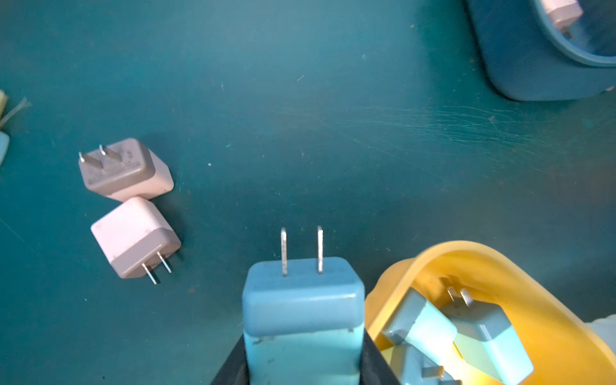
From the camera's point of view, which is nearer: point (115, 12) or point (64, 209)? point (64, 209)
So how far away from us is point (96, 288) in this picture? 170 mm
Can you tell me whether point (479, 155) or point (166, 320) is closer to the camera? point (166, 320)
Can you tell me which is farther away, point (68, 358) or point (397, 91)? point (397, 91)
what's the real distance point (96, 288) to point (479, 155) 362 mm
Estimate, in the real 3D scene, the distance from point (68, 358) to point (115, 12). 293 mm
